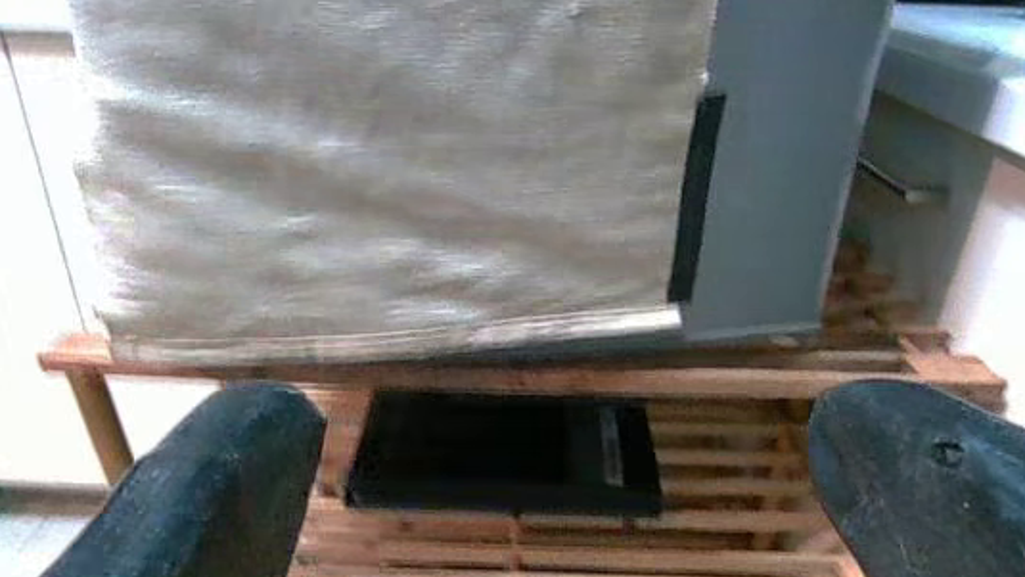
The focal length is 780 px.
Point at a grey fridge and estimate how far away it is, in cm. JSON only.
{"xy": [801, 114], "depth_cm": 39.8}
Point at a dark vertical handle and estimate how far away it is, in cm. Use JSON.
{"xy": [700, 194], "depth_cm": 40.9}
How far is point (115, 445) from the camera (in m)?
0.57
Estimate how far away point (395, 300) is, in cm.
41.9
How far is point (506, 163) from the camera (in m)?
0.39
